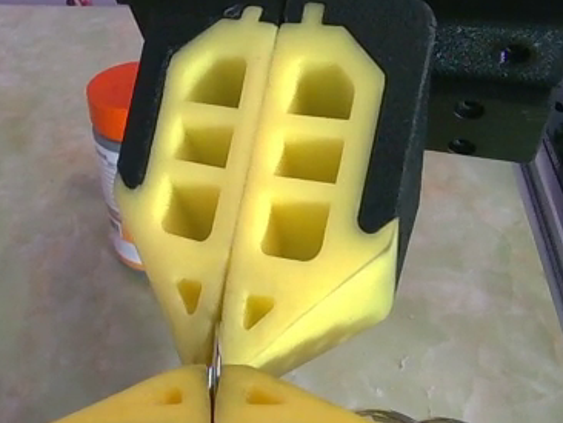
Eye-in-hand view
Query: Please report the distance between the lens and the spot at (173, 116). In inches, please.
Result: Approximately 4.3 inches.
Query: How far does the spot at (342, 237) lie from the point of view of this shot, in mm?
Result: Maybe 98 millimeters.
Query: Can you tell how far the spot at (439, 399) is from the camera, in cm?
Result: Its depth is about 28.1 centimeters.
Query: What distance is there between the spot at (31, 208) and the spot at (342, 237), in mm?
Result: I get 333 millimeters.
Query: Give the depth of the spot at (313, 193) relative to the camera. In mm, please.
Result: Somewhere near 101 millimeters.
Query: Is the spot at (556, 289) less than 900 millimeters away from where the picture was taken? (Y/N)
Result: Y.
